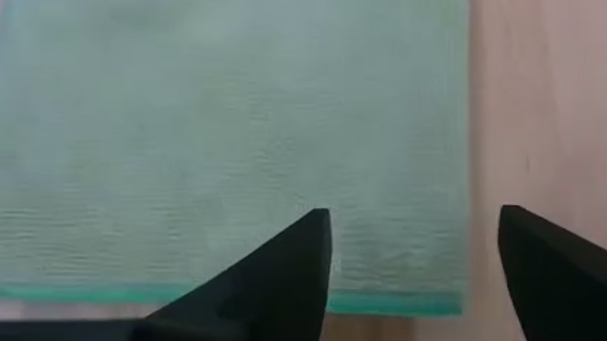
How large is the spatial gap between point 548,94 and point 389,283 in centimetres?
7.1

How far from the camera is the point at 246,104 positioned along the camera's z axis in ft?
0.518

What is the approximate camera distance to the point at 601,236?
4.58 inches

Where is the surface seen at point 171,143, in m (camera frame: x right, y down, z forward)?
(-0.044, -0.009, 0.165)

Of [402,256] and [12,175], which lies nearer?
[402,256]

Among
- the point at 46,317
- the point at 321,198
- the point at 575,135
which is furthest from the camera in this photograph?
the point at 46,317

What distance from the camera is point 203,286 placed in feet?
0.234

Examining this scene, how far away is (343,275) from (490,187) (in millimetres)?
50

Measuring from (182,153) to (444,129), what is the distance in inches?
3.40

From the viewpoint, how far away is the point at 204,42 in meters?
0.167

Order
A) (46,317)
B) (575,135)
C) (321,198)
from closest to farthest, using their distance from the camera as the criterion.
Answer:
(575,135)
(321,198)
(46,317)

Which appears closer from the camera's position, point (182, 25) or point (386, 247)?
point (386, 247)

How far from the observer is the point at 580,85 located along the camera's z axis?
0.124 m

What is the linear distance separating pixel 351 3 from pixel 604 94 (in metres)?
0.083

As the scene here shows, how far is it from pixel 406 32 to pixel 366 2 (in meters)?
0.018

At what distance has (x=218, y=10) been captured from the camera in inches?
6.60

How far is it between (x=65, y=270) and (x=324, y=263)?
112mm

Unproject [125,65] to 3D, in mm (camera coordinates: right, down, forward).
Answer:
(-64, -38, 177)

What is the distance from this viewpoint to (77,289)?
0.168 m

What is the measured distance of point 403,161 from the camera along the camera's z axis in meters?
0.137

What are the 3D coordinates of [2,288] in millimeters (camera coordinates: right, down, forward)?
(-102, 40, 177)

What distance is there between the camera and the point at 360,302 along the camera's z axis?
135 millimetres

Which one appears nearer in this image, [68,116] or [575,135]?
[575,135]
